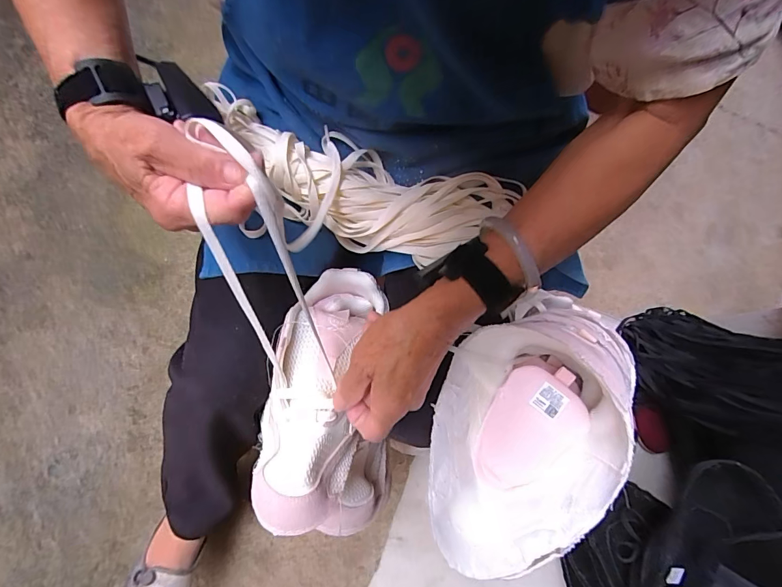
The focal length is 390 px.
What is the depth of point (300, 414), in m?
0.322
